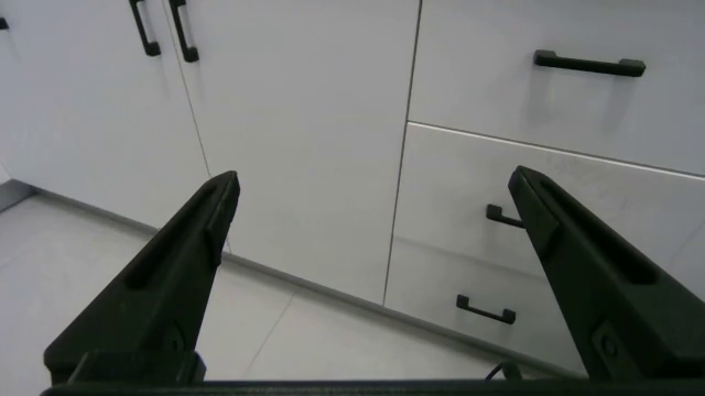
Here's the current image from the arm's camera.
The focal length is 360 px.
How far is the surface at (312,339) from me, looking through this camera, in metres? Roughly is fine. 0.78 metres
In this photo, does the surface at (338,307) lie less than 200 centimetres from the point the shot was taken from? Yep
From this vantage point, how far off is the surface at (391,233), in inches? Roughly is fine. 24 inches
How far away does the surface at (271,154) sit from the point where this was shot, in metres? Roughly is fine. 0.61 metres
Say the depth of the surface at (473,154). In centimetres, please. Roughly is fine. 49 centimetres
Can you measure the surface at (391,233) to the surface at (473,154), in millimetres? 199 millimetres
